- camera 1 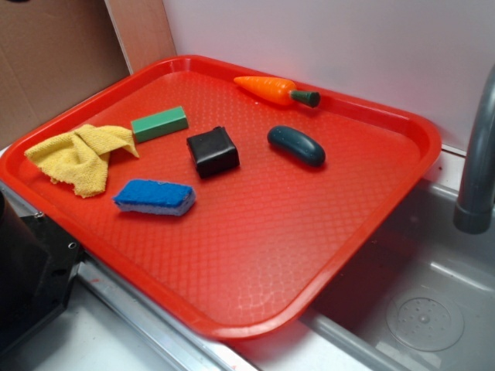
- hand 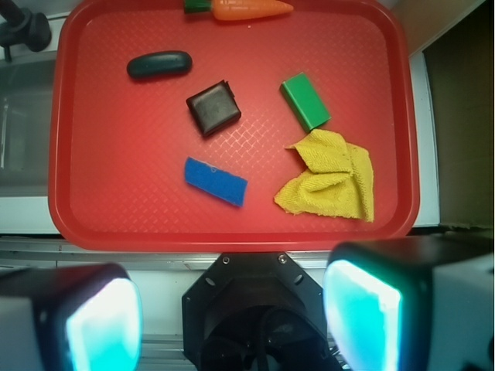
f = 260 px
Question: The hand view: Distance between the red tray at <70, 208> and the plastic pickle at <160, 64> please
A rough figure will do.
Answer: 18 cm

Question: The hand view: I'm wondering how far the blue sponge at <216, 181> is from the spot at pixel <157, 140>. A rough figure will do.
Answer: 8 cm

